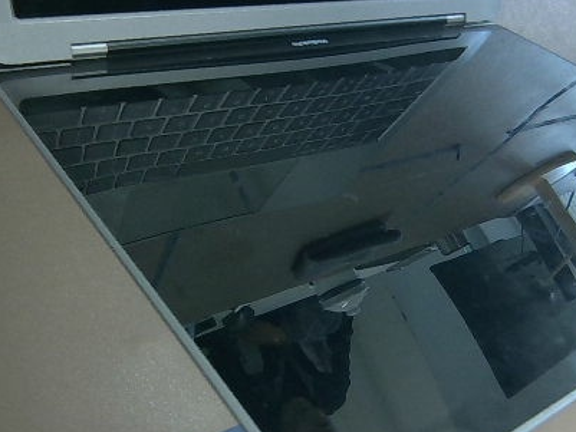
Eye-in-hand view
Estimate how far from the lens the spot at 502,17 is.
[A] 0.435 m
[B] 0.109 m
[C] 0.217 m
A
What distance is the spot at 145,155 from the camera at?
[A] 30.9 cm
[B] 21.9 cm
B
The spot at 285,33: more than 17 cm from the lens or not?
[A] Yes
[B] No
A
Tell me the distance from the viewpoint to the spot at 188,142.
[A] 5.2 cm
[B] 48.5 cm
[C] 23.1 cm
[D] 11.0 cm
C
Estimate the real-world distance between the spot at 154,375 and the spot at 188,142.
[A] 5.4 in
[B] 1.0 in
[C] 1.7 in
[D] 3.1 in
A
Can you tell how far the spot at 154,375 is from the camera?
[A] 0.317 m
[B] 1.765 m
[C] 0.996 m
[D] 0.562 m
A
